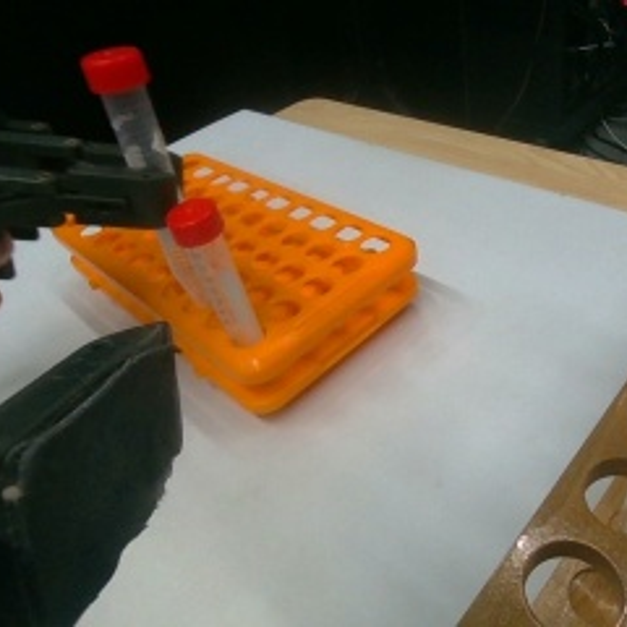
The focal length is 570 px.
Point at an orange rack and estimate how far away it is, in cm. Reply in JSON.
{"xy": [325, 265], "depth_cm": 31.1}
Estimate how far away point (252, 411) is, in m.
0.281
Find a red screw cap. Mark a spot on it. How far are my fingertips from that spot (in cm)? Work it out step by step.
Where the fingertips would meet: at (441, 346), depth ≈ 11.2 cm
Red screw cap: at (113, 69), depth ≈ 19.4 cm
Ahead = object depth − fingertip depth = 19.4 − 11.2 = 8.2 cm
Right of the fingertips ≈ -10.6 cm
Down from the fingertips ≈ -9.0 cm
Straight-line distance = √(ahead² + right² + down²) = √(8.2² + (-10.6)² + (-9.0)²) = 16.1 cm
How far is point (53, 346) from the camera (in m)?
0.367
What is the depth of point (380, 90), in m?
1.658
